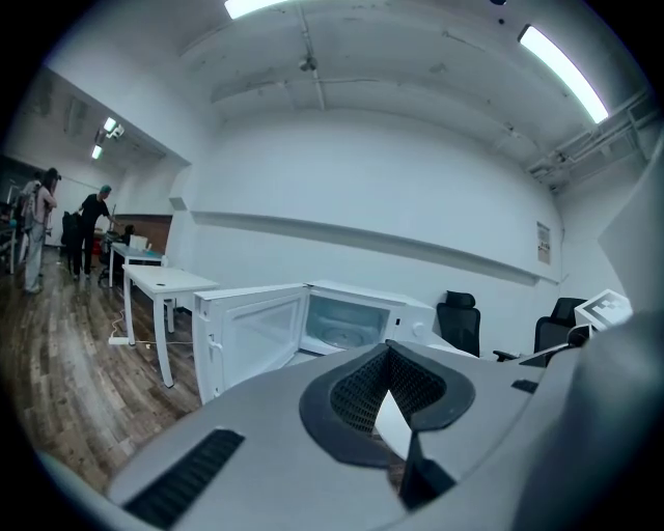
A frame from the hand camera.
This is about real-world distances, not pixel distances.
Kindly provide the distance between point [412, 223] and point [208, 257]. around 97.6 in
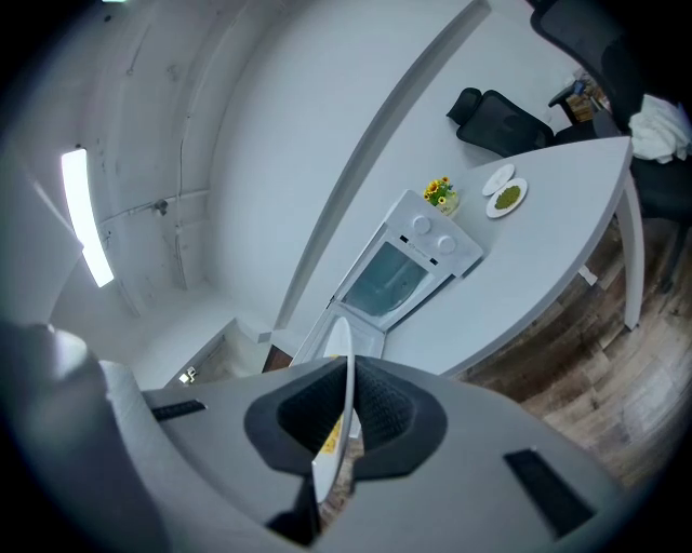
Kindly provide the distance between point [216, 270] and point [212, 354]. around 124.5 in
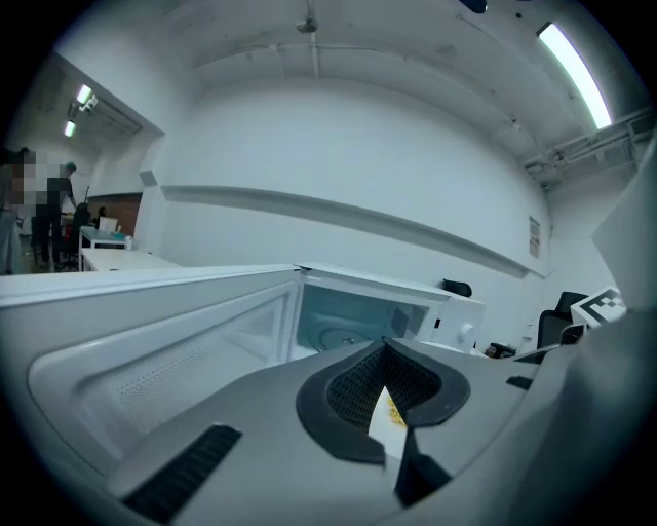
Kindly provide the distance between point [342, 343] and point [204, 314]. around 16.1 in
